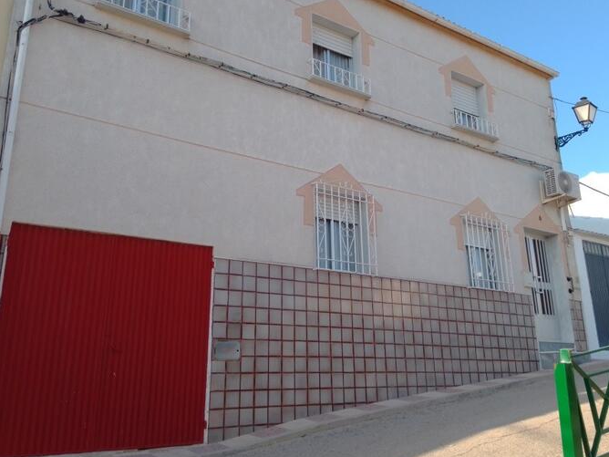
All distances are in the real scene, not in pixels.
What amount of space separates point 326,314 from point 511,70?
6970mm

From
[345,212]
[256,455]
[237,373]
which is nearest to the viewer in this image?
[256,455]

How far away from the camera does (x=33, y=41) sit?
575cm

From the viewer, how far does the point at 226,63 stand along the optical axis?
7.12m

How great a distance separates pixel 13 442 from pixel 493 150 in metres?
8.52

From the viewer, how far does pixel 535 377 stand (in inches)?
325

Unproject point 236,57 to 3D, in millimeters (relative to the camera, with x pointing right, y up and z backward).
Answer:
(-901, 2262, -7244)

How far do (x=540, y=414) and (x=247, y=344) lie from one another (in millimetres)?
3207

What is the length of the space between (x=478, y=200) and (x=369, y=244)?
8.72 feet

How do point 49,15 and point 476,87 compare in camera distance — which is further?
point 476,87

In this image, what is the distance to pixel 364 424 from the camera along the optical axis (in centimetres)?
596

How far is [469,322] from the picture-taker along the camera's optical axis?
27.8 feet

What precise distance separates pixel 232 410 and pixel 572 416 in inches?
136

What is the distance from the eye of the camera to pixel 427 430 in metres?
5.60

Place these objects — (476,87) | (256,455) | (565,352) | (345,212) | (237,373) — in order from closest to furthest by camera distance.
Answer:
1. (565,352)
2. (256,455)
3. (237,373)
4. (345,212)
5. (476,87)

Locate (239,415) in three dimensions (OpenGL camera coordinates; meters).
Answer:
(-0.71, -2.03, -6.04)

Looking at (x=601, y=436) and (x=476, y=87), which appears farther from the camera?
(x=476, y=87)

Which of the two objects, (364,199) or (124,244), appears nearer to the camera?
(124,244)

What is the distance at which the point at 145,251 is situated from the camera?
5.94 meters

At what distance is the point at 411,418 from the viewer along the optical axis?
6.12 m

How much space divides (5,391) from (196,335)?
1.89m

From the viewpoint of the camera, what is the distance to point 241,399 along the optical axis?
6.09m

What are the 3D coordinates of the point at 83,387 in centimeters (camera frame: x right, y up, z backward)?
(-213, -152, -529)
